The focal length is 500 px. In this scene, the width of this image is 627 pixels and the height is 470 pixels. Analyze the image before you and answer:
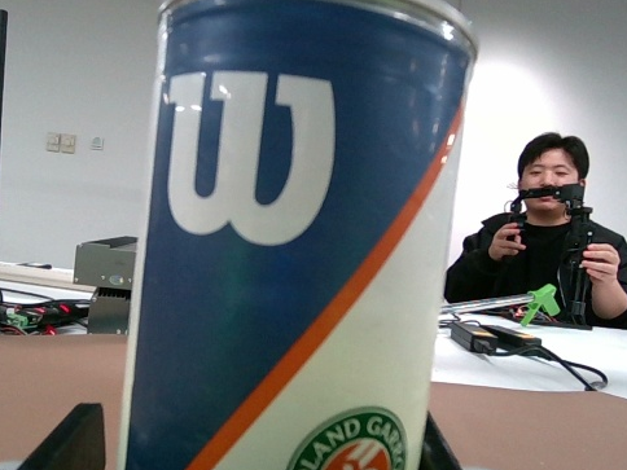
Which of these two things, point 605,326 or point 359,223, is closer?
point 359,223

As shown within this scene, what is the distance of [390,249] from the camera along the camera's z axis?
98 millimetres

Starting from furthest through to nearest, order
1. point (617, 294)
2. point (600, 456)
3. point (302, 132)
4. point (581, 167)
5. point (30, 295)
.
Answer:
point (581, 167)
point (617, 294)
point (30, 295)
point (600, 456)
point (302, 132)

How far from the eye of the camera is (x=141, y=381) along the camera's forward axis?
0.338 feet

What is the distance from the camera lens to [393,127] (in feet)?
0.311

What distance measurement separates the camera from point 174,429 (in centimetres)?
9.8

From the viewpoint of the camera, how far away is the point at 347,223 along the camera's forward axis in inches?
3.70

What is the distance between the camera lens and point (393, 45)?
9.3 centimetres

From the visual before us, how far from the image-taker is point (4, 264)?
1022 mm

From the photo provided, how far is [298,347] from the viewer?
9.4 cm

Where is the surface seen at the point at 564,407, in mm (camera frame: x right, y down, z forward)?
(276, 190, 562)

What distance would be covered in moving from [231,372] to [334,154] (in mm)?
45

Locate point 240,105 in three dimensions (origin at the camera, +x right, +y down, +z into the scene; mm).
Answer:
(-14, -24, 92)

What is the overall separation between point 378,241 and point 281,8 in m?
0.046

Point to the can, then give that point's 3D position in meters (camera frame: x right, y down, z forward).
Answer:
[293, 267], at (-0.004, 0.006, 0.093)

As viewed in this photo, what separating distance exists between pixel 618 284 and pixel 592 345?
1.114 ft

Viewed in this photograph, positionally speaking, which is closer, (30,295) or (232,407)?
(232,407)
